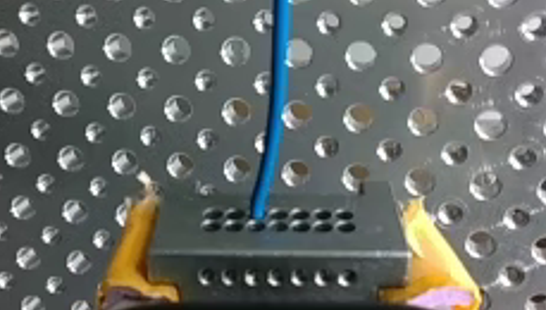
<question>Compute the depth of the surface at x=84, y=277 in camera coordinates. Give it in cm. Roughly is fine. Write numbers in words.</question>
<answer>Twenty-seven centimetres</answer>
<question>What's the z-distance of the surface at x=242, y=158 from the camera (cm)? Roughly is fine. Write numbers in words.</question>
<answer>Twenty-four centimetres</answer>
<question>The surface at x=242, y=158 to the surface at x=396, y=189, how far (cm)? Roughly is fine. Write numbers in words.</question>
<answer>Five centimetres</answer>
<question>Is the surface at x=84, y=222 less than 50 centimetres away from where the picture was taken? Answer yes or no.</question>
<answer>Yes</answer>
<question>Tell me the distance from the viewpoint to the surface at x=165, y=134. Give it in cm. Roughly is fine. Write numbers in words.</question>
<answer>Twenty-four centimetres</answer>
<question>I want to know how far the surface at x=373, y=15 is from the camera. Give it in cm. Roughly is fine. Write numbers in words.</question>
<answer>Twenty-two centimetres</answer>
